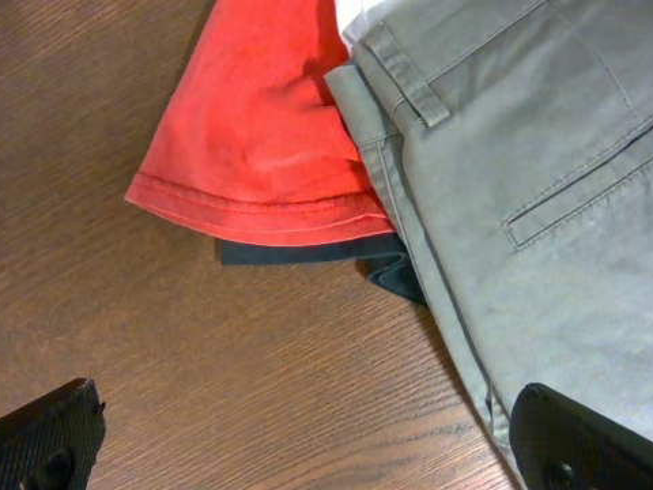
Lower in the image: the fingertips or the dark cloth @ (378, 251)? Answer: The fingertips
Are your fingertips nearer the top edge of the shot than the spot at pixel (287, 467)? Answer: Yes
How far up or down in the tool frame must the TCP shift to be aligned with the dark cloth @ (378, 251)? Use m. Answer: Down: 0.020 meters
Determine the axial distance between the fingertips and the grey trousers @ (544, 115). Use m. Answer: 0.120 meters
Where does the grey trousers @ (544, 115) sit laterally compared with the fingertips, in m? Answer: Right: 0.100 meters
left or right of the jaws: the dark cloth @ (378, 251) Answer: Right
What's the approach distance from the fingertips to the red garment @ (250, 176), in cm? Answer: 14.0 centimeters
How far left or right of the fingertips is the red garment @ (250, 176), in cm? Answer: Left: 2.8 centimeters
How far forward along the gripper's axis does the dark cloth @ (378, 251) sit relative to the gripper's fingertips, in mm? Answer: 119 millimeters
